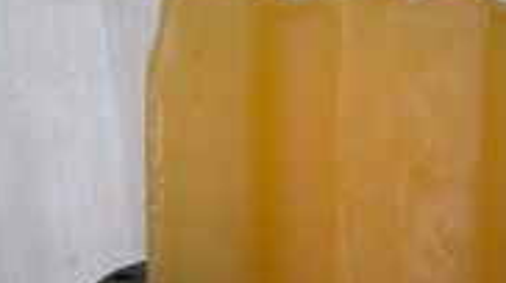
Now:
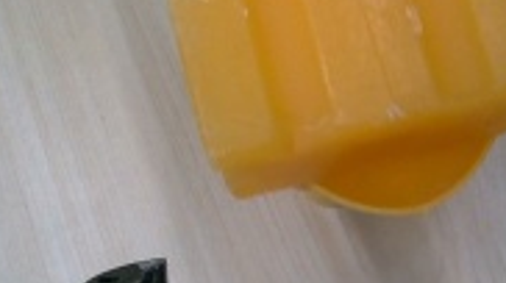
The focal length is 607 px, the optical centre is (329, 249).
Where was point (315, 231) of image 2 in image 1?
out of view
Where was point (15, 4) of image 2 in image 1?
out of view
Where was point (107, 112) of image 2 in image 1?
[78, 258]
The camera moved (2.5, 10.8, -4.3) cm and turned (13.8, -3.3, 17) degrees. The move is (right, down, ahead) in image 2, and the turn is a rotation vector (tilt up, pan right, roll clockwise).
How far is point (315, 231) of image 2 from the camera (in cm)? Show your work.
Match in image 1: out of view, so can't triangulate
Depth by eye ≈ 19.4 cm
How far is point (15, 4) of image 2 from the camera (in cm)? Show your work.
Match in image 1: out of view, so can't triangulate
Depth by eye ≈ 21.5 cm
